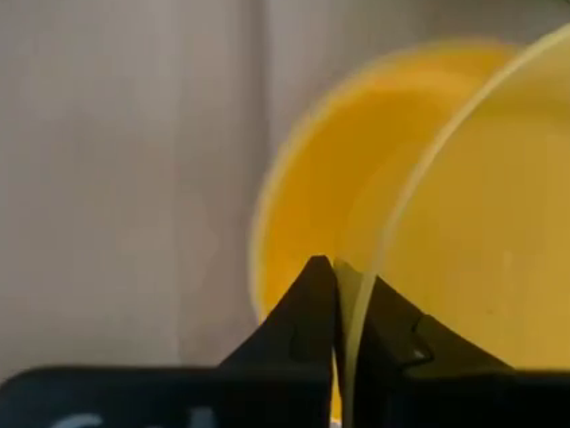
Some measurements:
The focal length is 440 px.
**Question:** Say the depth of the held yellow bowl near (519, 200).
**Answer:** 13.0 centimeters

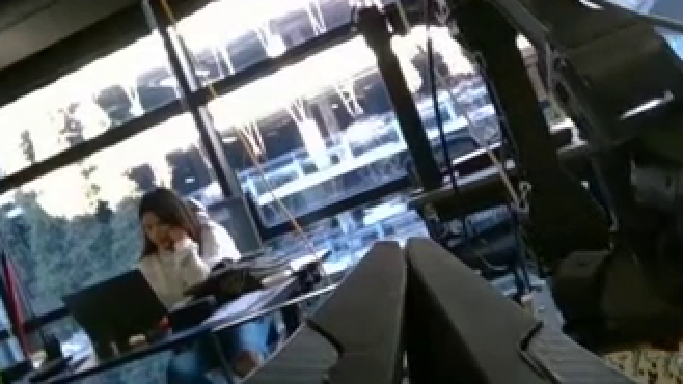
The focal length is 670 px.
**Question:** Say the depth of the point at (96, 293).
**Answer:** 256.3 centimeters

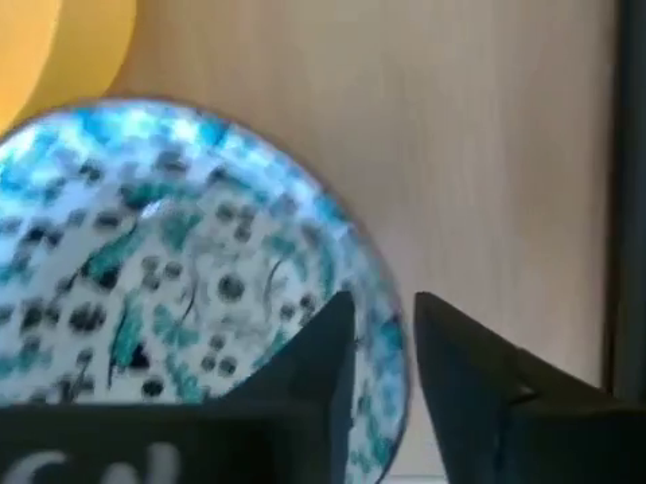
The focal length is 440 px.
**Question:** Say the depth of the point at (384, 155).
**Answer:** 15.5 centimeters

